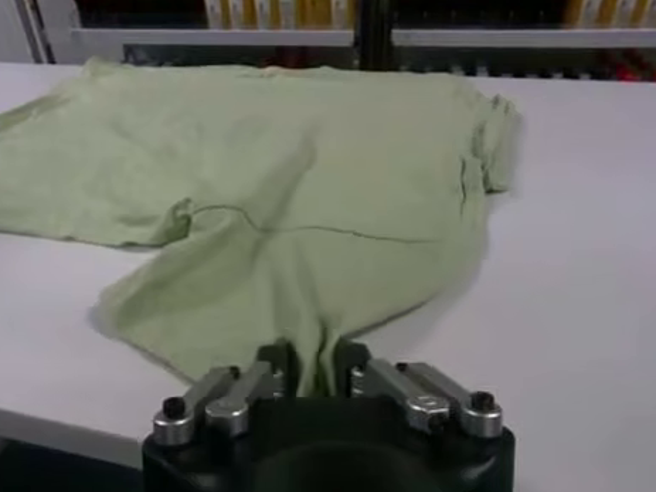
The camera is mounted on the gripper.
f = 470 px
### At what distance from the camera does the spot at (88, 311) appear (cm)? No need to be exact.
~32 centimetres.

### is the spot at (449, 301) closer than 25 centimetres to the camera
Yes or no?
No.

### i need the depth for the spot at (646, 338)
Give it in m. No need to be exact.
~0.30 metres.

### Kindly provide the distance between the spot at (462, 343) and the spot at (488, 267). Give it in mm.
~76 millimetres.

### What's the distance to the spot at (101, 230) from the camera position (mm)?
~382 millimetres.

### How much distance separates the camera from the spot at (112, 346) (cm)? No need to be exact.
~30 centimetres.

